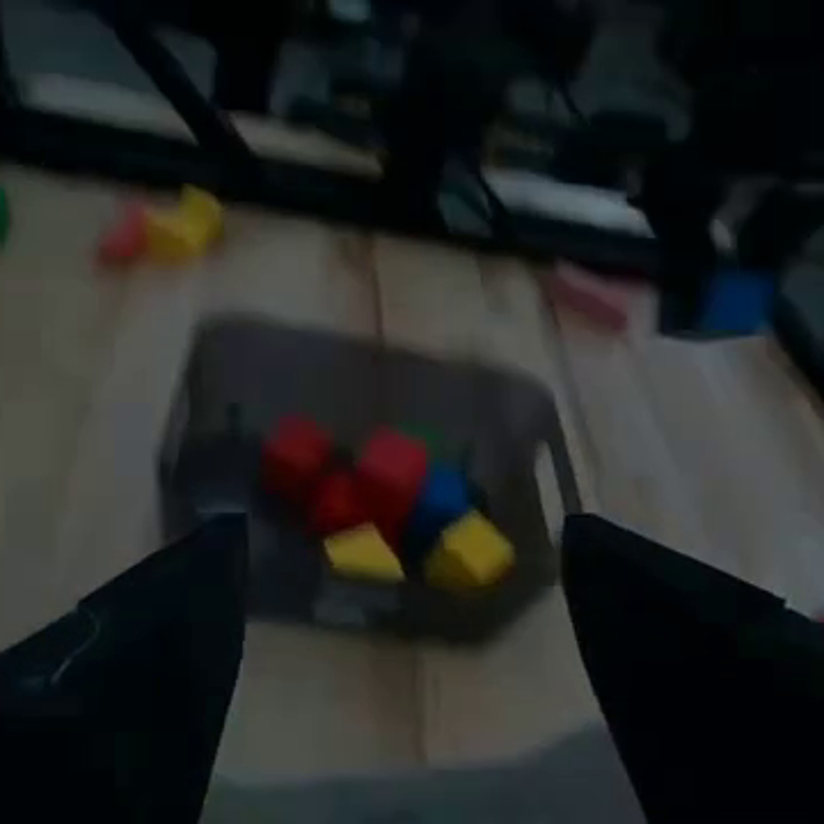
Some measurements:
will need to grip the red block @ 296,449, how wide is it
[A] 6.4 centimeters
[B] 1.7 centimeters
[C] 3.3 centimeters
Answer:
C
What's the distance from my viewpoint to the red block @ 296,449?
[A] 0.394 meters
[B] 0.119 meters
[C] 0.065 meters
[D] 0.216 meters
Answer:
A
